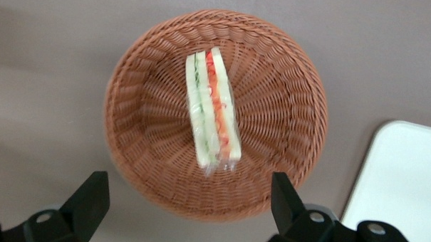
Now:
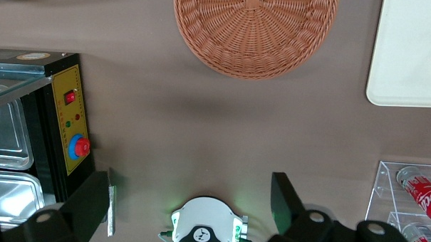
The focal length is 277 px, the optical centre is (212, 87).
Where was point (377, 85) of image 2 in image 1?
hidden
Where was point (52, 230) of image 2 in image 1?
on the gripper
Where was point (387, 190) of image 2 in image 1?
out of view
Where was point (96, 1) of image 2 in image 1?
[0, 63]
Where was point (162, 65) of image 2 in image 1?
[79, 166]
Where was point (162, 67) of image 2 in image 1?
[77, 168]
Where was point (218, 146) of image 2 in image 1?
out of view
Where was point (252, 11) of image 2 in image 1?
hidden
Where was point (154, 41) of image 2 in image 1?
[74, 133]
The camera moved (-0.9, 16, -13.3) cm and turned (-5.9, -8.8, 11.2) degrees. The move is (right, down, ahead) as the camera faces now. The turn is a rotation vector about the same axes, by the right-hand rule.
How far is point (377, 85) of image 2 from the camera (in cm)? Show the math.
Same point in image 1: hidden, so can't triangulate
Estimated depth ≈ 57.0 cm
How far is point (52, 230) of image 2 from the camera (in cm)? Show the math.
Same point in image 1: it moves with the camera, so can't triangulate
Estimated depth ≈ 9.7 cm
